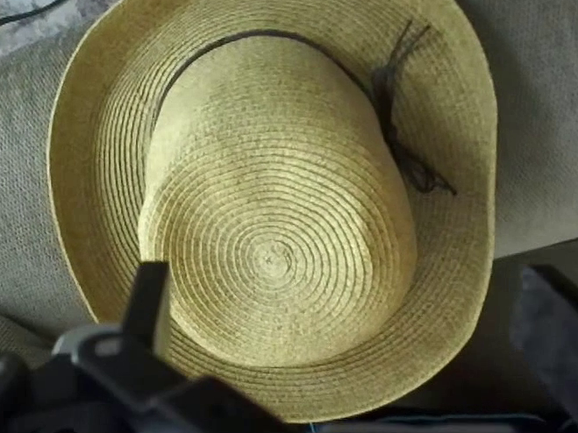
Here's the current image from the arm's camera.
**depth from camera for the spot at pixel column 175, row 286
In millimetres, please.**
361 millimetres

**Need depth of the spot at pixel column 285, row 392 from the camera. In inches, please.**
17.7 inches

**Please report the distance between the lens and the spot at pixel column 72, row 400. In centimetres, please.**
10.8 centimetres

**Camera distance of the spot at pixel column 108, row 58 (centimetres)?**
42.2 centimetres

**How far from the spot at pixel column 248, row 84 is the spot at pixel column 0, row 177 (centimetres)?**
22.4 centimetres

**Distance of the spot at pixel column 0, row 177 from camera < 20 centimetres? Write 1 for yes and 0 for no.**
0

